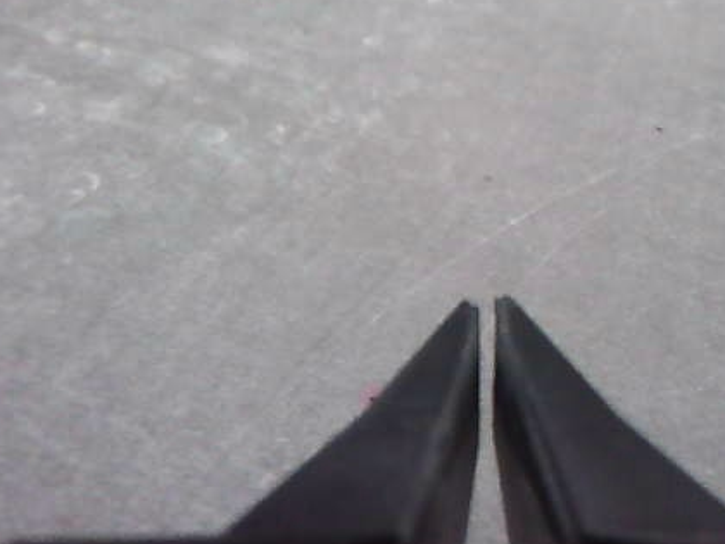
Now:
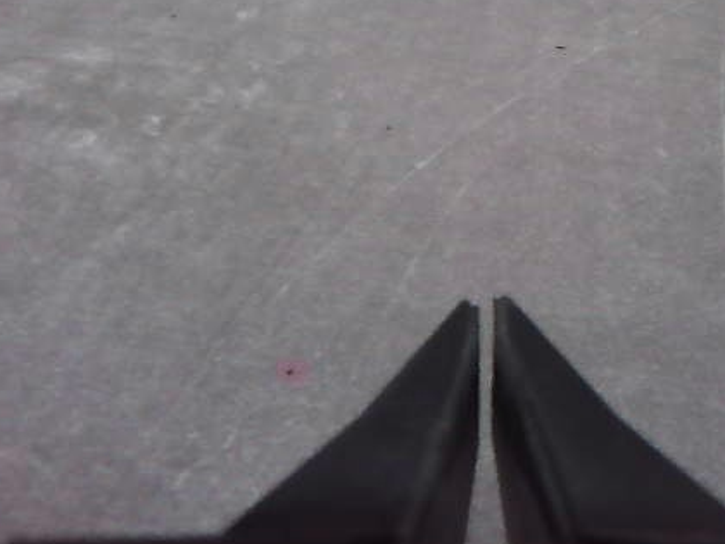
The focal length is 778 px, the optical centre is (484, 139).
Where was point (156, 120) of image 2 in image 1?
[281, 129]
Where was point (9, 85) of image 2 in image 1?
[156, 70]
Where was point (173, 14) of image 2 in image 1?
[306, 28]
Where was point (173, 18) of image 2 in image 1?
[306, 32]
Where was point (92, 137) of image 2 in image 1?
[223, 135]
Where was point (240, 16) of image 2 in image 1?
[366, 42]
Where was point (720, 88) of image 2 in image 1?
out of view
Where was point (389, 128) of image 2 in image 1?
[488, 179]
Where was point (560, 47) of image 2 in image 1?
[658, 128]
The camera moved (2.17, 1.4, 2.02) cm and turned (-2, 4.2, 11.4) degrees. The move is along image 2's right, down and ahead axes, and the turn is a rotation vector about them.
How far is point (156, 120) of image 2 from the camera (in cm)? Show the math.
Match in image 1: (281, 129)
Lens distortion: small
Without the rotation = (281, 129) rotated by (2, -4.2, -11.4) degrees = (218, 148)
Shift in x = 218 - 156 = 62 px
Pixels from centre = 218 - 484 = -266 px
Depth = (focal length · move right - pixels from centre · move ahead) / shift = (778 · 2.17 - (-266) · 2.02) / 62 = (1688.26 - (-537.32)) / 62 = 2225.58 / 62 = 35.9 cm
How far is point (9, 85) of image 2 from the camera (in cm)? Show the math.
Match in image 1: (156, 70)
Lens distortion: small
Without the rotation = (156, 70) rotated by (2, -4.2, -11.4) degrees = (76, 114)
Shift in x = 76 - 9 = 67 px
Pixels from centre = 76 - 484 = -408 px
Depth = (focal length · move right - pixels from centre · move ahead) / shift = (778 · 2.17 - (-408) · 2.02) / 67 = (1688.26 - (-824.16)) / 67 = 2512.42 / 67 = 37.5 cm
